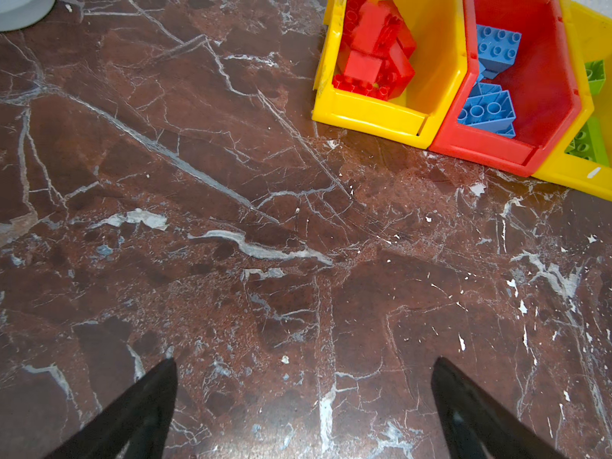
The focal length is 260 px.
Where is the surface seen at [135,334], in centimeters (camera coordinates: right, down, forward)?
(-12.7, 7.3, 19.0)

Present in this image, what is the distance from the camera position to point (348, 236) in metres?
0.245

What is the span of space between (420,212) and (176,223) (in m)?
0.234

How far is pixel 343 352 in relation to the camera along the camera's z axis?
0.716 ft

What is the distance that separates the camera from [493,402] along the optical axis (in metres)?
0.071

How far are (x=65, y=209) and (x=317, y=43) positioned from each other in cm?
29.1

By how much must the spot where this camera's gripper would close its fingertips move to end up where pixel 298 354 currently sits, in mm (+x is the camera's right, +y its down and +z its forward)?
(-4, 44, 116)

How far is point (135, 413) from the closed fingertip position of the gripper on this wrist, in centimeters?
5.2

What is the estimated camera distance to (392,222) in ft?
0.851

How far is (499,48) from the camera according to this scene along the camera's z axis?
28.9 cm

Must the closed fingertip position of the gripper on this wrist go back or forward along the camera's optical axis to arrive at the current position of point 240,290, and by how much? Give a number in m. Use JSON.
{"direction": "forward", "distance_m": 0.119}

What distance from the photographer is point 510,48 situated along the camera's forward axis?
0.942ft

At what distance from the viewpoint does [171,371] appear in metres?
0.092

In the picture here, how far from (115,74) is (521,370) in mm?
464

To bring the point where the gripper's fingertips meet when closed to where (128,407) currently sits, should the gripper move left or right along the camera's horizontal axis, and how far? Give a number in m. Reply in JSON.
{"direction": "left", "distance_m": 0.047}

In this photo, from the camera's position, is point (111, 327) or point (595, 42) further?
point (595, 42)

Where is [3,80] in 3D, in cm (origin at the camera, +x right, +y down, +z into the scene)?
(-25.7, -11.8, 21.5)

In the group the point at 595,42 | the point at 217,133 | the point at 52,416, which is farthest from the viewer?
the point at 595,42

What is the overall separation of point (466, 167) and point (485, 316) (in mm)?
152

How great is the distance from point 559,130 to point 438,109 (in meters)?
0.123

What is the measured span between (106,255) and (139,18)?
226 millimetres

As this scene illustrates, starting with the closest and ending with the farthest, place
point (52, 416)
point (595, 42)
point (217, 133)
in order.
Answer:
point (52, 416) < point (217, 133) < point (595, 42)

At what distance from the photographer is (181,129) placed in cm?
23.7

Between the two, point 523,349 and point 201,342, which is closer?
point 201,342

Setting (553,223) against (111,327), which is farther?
(553,223)

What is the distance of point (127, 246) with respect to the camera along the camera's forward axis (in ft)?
0.668

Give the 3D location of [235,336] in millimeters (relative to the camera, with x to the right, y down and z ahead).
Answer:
(-56, 80, 204)
